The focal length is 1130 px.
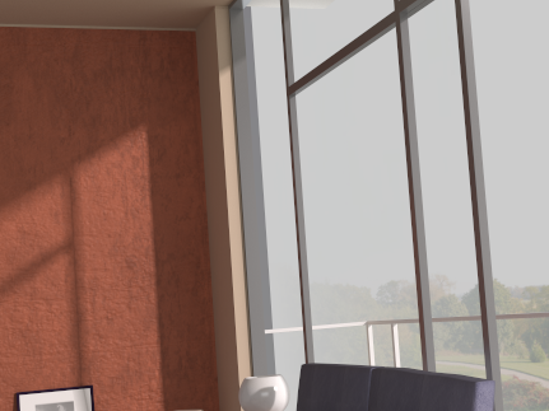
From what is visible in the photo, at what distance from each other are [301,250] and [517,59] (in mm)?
18324

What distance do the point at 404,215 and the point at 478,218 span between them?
2033 centimetres

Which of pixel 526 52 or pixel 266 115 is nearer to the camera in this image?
pixel 526 52

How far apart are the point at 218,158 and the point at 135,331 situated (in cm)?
125

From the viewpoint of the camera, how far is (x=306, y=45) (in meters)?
25.5

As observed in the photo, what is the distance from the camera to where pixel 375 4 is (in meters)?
24.9

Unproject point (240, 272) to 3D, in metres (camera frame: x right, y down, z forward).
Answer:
(-0.21, 0.42, 7.14)

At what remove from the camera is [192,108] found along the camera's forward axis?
7774 mm

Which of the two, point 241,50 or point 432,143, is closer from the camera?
point 241,50

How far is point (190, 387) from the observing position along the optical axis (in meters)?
7.56

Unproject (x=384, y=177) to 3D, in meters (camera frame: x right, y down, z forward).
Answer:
(2.39, -0.61, 24.56)

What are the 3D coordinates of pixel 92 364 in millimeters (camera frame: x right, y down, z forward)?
(-1148, 1015, 7405)

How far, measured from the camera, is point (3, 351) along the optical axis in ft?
23.9

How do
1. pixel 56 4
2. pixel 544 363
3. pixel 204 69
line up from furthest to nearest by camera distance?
pixel 544 363 → pixel 204 69 → pixel 56 4

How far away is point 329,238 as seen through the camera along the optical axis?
82.0 ft

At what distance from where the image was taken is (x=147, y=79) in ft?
25.3

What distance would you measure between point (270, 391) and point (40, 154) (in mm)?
3165

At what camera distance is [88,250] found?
24.6 feet

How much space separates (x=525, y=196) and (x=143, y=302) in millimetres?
16893

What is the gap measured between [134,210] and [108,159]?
370mm

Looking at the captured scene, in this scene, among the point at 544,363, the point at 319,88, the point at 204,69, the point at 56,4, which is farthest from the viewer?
the point at 319,88

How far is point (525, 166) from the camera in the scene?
2332cm

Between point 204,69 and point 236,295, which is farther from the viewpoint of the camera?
point 204,69
